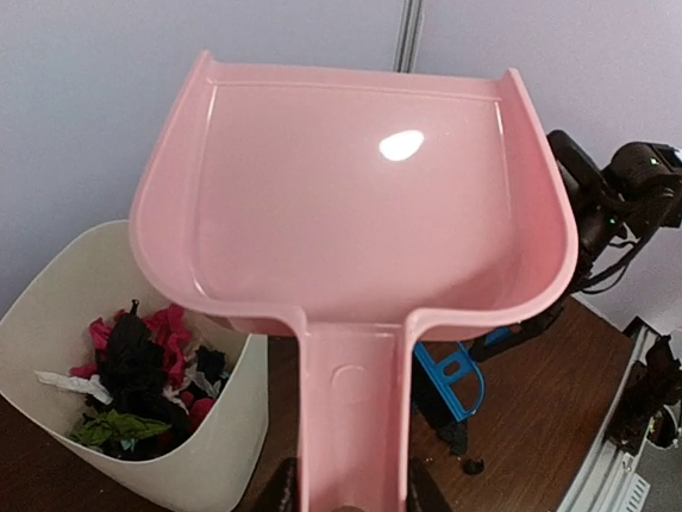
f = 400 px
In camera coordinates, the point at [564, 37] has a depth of 56.3cm.
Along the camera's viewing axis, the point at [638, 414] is 48.5cm out.
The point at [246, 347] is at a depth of 26.5cm.
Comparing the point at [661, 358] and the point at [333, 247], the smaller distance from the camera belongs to the point at [333, 247].
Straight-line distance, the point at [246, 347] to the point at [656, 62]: 72.2cm.
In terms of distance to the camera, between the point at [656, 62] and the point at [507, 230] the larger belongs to the point at [656, 62].
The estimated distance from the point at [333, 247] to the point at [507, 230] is 6.3cm.
